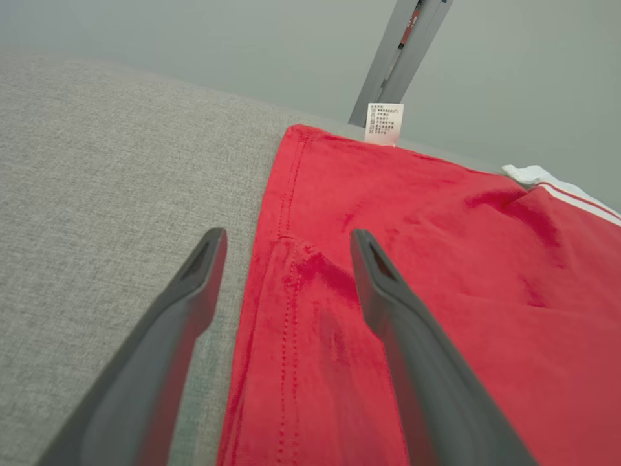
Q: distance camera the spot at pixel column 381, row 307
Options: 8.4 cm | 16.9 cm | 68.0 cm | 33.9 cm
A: 8.4 cm
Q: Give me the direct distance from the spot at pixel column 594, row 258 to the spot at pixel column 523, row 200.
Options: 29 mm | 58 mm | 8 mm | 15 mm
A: 58 mm
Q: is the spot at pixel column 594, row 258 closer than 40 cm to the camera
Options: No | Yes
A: Yes
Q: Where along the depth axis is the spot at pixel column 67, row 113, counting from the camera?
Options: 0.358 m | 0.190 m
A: 0.190 m
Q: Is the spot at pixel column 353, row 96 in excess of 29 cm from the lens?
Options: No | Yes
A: Yes
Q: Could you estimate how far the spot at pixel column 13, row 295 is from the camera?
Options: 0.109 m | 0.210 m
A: 0.109 m
